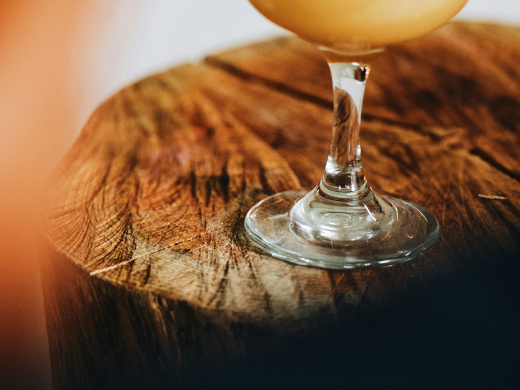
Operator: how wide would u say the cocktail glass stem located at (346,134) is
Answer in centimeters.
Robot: Roughly 1.1 cm.
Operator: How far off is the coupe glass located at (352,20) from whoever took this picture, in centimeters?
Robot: About 50.2 cm from the camera.
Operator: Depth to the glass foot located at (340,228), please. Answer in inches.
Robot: Roughly 21.0 in from the viewpoint.
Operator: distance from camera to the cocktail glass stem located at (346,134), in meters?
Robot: I'd say 0.542 m.
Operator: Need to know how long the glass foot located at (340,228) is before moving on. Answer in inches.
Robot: Somewhere around 3.0 in.
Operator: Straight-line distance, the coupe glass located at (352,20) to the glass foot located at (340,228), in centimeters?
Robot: Around 8.6 cm.
